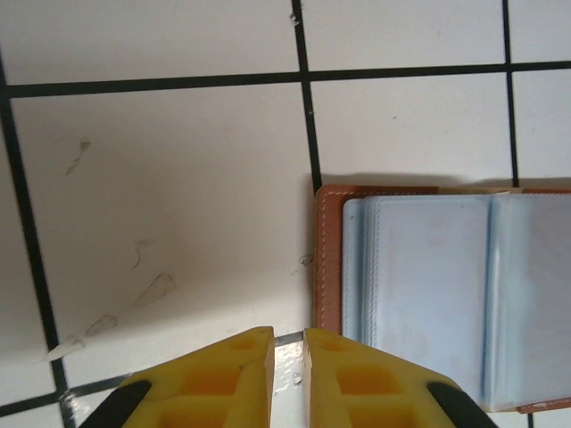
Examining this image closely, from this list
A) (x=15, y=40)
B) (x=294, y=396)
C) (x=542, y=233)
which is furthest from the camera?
(x=542, y=233)

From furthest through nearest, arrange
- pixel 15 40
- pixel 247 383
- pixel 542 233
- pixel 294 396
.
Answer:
pixel 542 233 → pixel 294 396 → pixel 15 40 → pixel 247 383

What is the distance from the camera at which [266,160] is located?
132 millimetres

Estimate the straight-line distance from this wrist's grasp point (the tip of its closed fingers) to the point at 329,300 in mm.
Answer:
43

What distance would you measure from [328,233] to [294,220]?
1.4cm

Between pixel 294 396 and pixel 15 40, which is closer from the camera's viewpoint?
pixel 15 40

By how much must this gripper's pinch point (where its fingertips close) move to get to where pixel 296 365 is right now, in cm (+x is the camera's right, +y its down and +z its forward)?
(0.4, 2.5, 4.7)

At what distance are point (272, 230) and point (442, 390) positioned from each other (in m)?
0.084

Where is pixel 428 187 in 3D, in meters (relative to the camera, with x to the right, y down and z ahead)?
(0.062, -0.012, 0.151)

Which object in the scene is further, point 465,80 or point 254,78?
point 465,80

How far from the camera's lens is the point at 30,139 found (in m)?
0.111

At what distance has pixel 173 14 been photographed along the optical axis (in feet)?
0.393

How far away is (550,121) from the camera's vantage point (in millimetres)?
169

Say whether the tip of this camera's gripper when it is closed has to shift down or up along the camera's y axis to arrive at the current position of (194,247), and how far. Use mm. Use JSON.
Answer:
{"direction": "up", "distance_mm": 23}

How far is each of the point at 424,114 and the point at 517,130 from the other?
5.2cm

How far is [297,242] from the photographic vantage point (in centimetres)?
13.7

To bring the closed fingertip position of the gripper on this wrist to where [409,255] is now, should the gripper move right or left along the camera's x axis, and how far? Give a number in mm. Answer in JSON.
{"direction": "right", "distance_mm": 47}

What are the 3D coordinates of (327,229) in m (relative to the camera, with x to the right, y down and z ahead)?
(0.016, 0.005, 0.133)

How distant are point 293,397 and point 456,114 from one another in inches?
5.44

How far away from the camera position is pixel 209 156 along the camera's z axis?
0.126 m

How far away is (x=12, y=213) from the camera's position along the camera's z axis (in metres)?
0.111

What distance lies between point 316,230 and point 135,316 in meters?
0.071

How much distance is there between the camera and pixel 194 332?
0.422ft

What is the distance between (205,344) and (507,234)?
0.135 metres

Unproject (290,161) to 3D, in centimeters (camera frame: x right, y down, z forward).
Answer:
(0.2, -2.1, 13.5)

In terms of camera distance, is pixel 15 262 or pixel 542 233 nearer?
pixel 15 262

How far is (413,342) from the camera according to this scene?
0.456 feet
